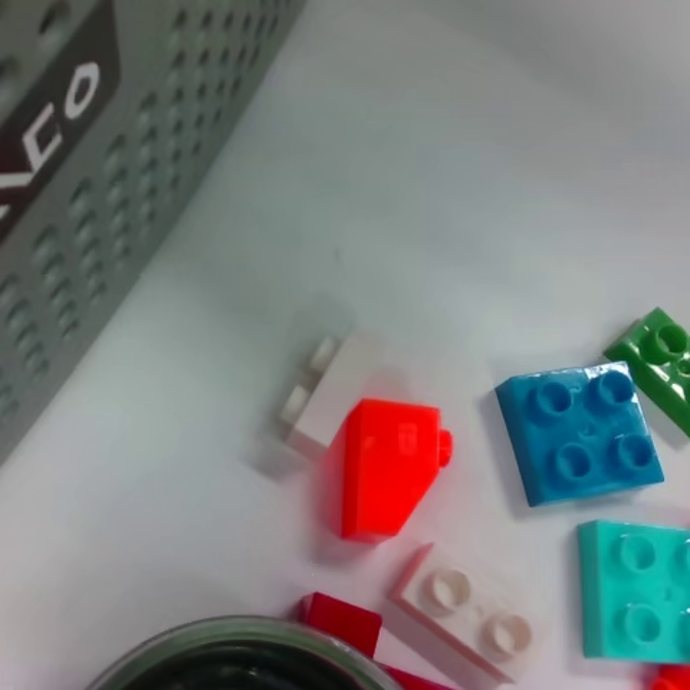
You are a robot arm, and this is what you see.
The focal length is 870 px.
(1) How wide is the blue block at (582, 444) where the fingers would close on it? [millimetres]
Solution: 32 mm
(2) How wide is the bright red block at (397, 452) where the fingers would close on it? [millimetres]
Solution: 21 mm
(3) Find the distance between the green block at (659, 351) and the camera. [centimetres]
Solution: 22.0 cm
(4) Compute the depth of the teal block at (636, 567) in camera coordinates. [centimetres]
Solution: 20.2 cm
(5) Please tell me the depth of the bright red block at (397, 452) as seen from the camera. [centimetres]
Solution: 20.0 cm
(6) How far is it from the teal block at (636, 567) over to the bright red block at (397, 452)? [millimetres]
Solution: 60 mm
